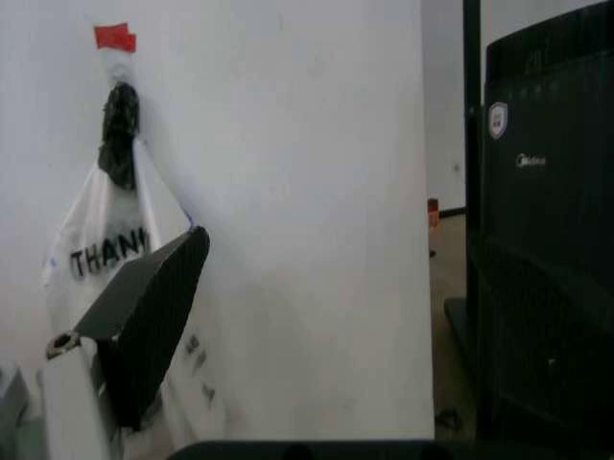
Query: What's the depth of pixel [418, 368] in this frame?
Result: About 24.5 inches
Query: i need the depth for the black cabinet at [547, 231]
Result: About 18.5 inches
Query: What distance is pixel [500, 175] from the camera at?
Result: About 20.6 inches
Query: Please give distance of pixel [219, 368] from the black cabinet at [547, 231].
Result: About 22.2 inches
